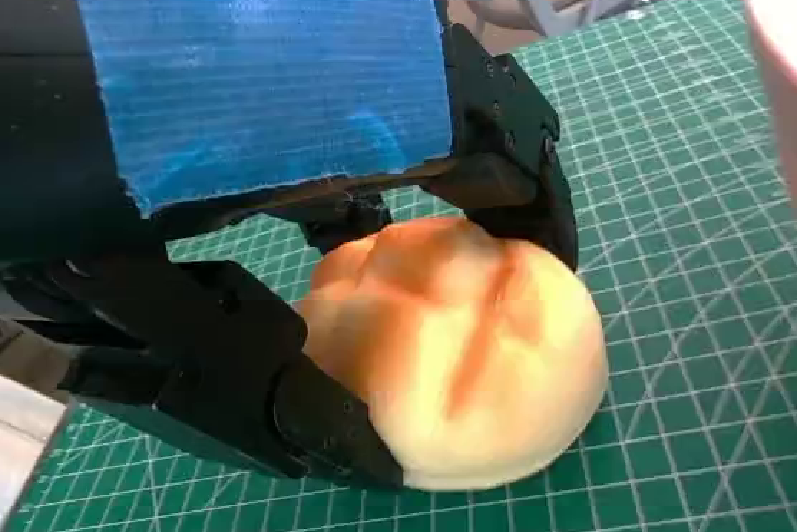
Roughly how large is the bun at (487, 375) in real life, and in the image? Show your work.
Actual size ≈ 6.4 cm
Endpoints: (380, 232), (551, 460)
Size in the image = √((551 − 380)² + (460 − 232)²) = 285 px
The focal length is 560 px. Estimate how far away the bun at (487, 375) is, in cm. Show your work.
Distance = focal length × actual size / size in the image = 560 × 6.4 / 285 = 12.6 cm
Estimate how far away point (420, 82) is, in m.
0.08
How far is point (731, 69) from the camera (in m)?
0.23
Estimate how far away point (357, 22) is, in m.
0.07
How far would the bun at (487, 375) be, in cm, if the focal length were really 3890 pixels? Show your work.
Distance = focal length × actual size / size in the image = 3890 × 6.4 / 285 = 87.4 cm
